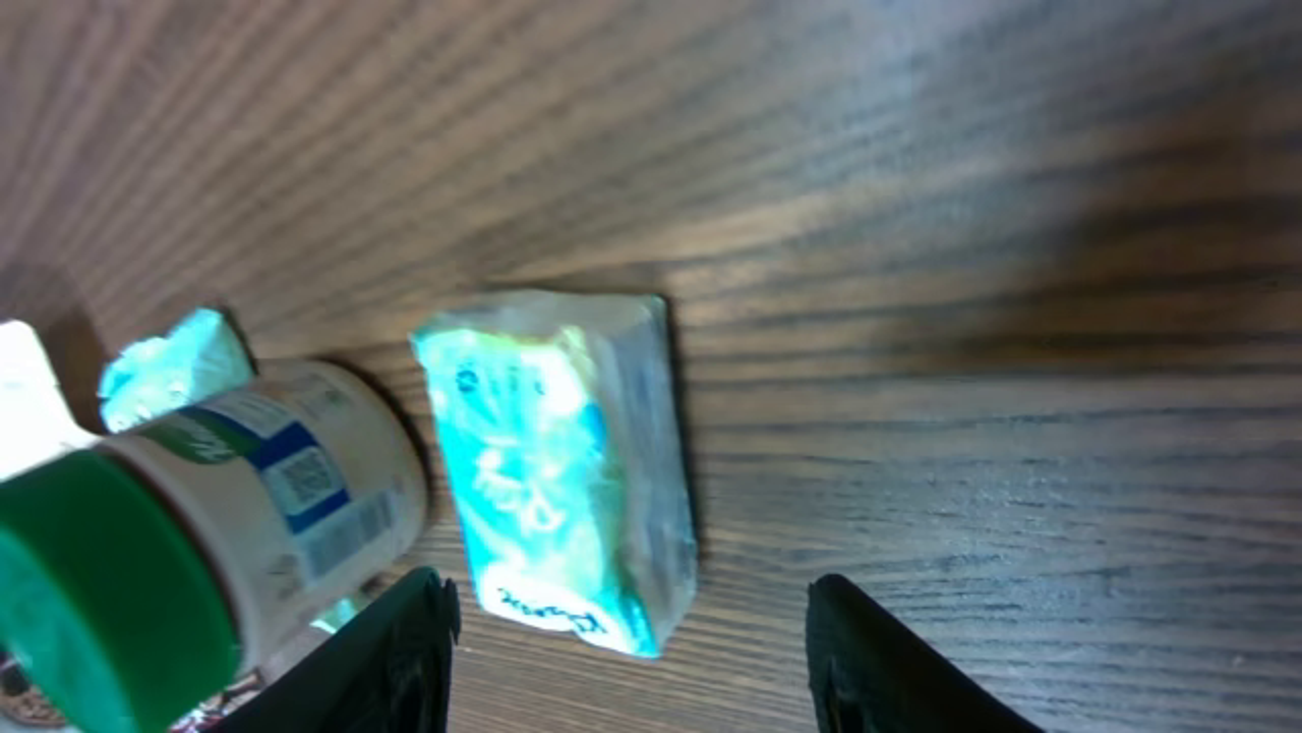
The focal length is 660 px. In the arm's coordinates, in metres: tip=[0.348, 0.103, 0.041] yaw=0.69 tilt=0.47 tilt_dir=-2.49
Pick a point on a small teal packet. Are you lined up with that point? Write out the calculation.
Small teal packet: pixel (560, 479)
Going straight down, the gripper lands at: (757, 446)
Offset right in the picture ≈ -0.029 m
Offset up in the picture ≈ 0.001 m
Picture right, in the arm's axes = (cos(yaw), sin(yaw)) = (cos(0.69), sin(0.69)) = (0.771, 0.637)
Picture up, in the arm's axes = (-sin(yaw), cos(yaw)) = (-0.637, 0.771)
Move = offset right * picture right + offset up * picture up = -0.029 * (0.771, 0.637) + 0.001 * (-0.637, 0.771) = (-0.023, -0.018) m
New position = tip + move = (0.348, 0.103) + (-0.023, -0.018) = (0.325, 0.085) m
Length of the move = sqrt((-0.023)^2 + (-0.018)^2) = 0.029 m
Lined up (within 0.02 m)? 0.029 >= 0.02, so no
